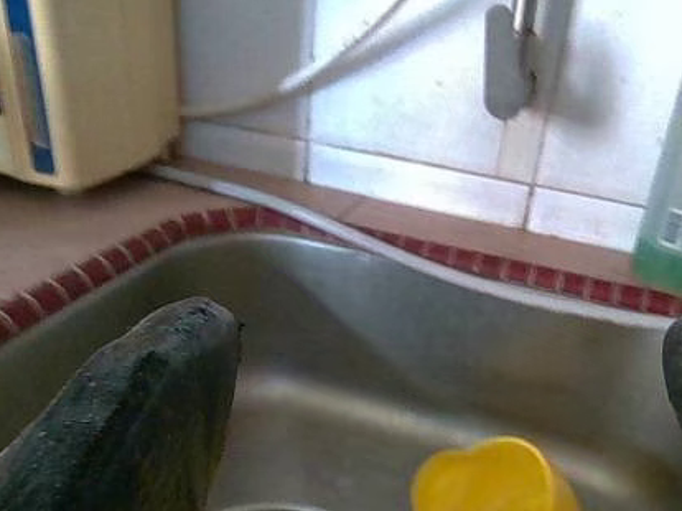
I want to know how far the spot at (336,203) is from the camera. 546 mm
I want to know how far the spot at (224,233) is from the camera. 501 mm
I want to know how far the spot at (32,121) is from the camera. 452 mm
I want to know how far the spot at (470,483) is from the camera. 429 mm
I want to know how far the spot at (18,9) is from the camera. 421 mm
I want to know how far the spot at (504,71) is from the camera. 423 mm
